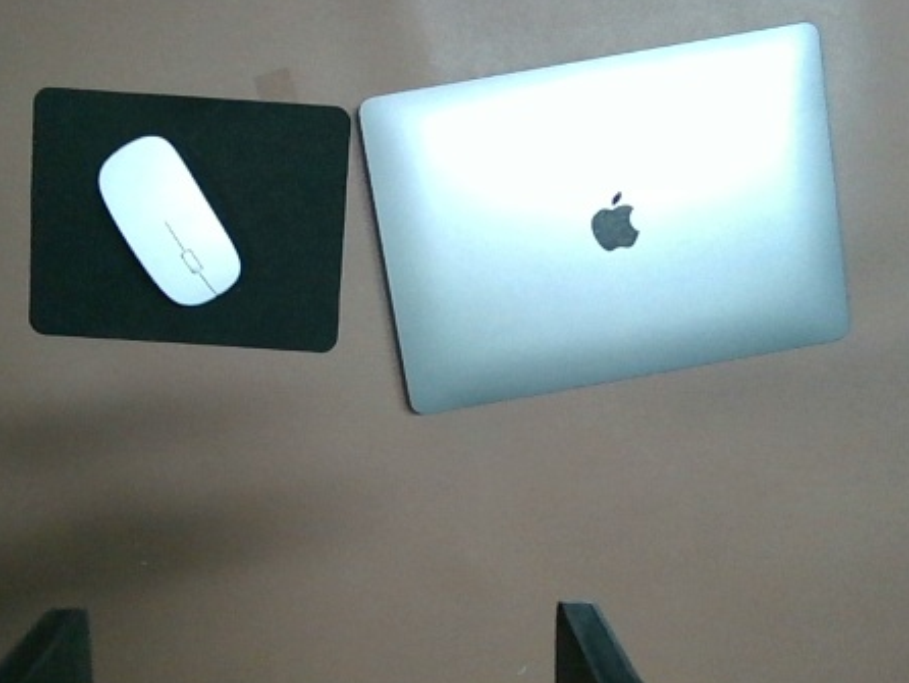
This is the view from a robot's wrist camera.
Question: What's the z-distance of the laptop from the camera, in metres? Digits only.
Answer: 0.519

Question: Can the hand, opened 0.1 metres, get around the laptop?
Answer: no

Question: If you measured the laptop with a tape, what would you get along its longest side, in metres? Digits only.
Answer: 0.303

